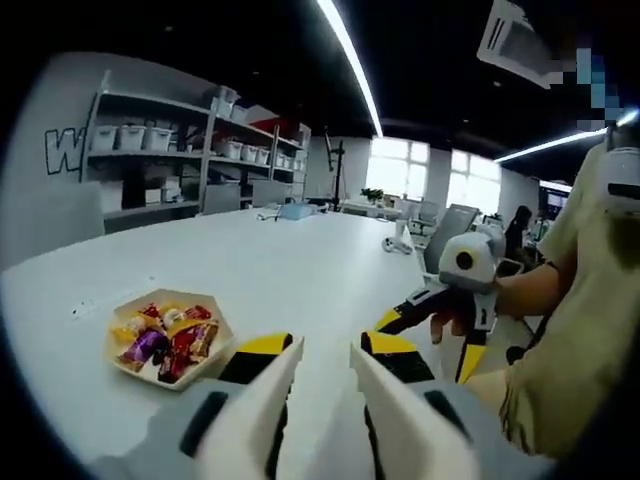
Q1. Compare the depth of the spot at pixel x=344, y=378 and the white table located at x=300, y=270; which is closer to the camera?
A) the spot at pixel x=344, y=378
B) the white table located at x=300, y=270
A1. A) the spot at pixel x=344, y=378

Q2. From this vantage point, how far off is the spot at pixel x=315, y=182?
A) 342.8 centimetres
B) 495.9 centimetres
A2. B) 495.9 centimetres

Q3. Depth estimate for the hexagonal tray located at x=222, y=335, please.
A) 25.1 centimetres
B) 14.8 centimetres
C) 72.9 centimetres
D) 42.8 centimetres
A3. A) 25.1 centimetres

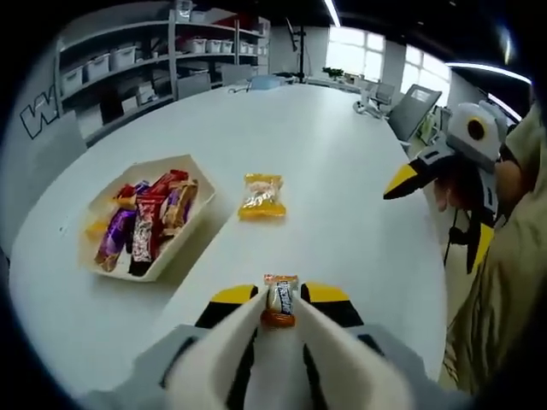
Q4. Compare the depth of the small snack packet located at x=279, y=306 and the spot at pixel x=184, y=126; which is closer to the camera?
A) the small snack packet located at x=279, y=306
B) the spot at pixel x=184, y=126
A4. A) the small snack packet located at x=279, y=306

Q5. From this vantage point, how far off is the yellow packet located at x=261, y=196?
A) 8.9 centimetres
B) 19.5 centimetres
C) 4.0 centimetres
A5. B) 19.5 centimetres

Q6. Depth estimate for the cream hexagonal tray located at x=195, y=224, please.
A) 8.0 centimetres
B) 4.1 centimetres
C) 30.6 centimetres
D) 15.6 centimetres
A6. D) 15.6 centimetres

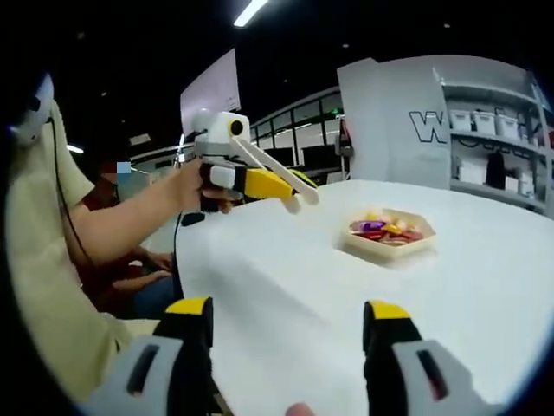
Q7. Compare the depth of the spot at pixel x=264, y=292 and the spot at pixel x=434, y=220; which is closer to the camera?
A) the spot at pixel x=264, y=292
B) the spot at pixel x=434, y=220
A7. A) the spot at pixel x=264, y=292

Q8. From this vantage point, how far off is the tray located at x=390, y=248?
A) 14.3 centimetres
B) 24.7 centimetres
C) 8.2 centimetres
A8. B) 24.7 centimetres

Q9. Depth estimate for the spot at pixel x=403, y=202, please.
A) 57.8 centimetres
B) 8.2 centimetres
C) 30.2 centimetres
D) 15.8 centimetres
A9. A) 57.8 centimetres

